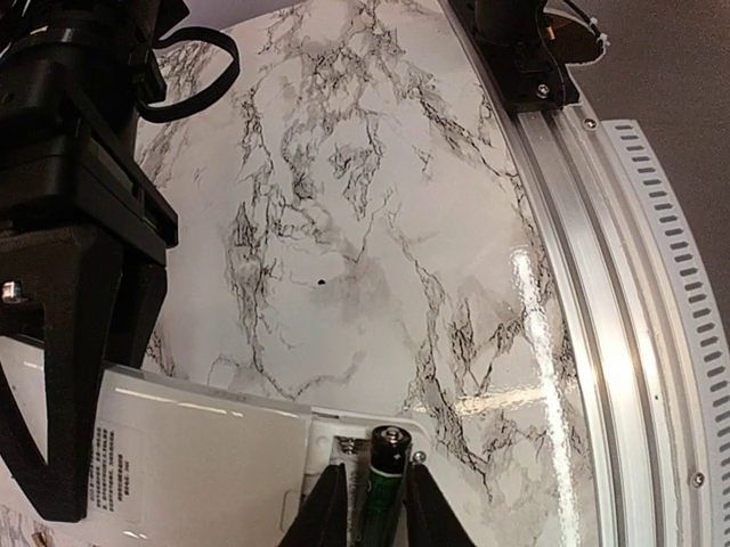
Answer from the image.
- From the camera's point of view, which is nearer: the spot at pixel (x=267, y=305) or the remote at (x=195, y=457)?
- The remote at (x=195, y=457)
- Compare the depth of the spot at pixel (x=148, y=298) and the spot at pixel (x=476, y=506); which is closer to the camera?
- The spot at pixel (x=148, y=298)
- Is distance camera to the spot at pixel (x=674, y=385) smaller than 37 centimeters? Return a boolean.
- True
